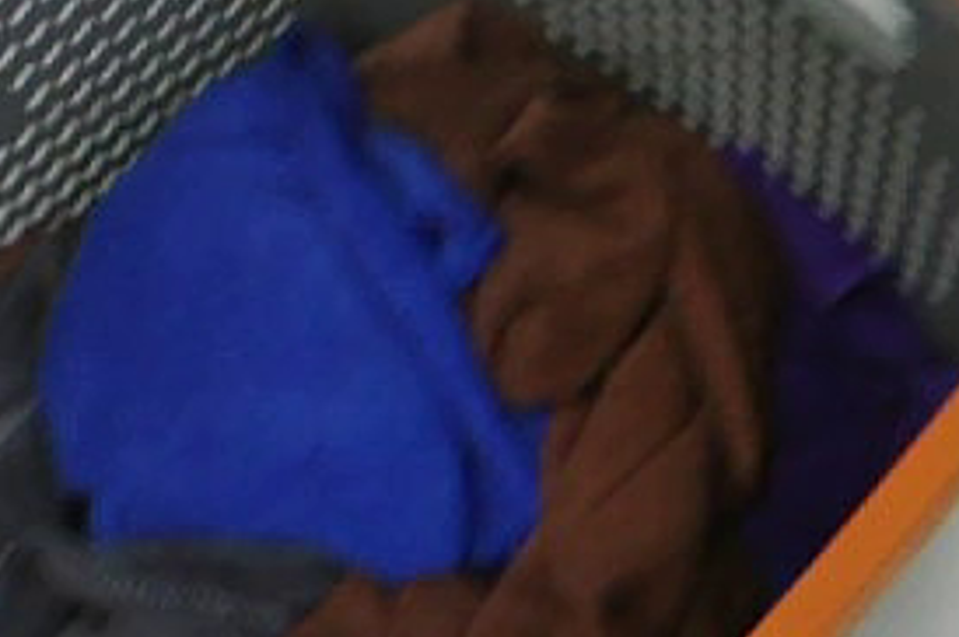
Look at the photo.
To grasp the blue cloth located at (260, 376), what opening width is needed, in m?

Best guess: 0.120 meters.

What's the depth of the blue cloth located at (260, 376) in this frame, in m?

0.460 meters from the camera.

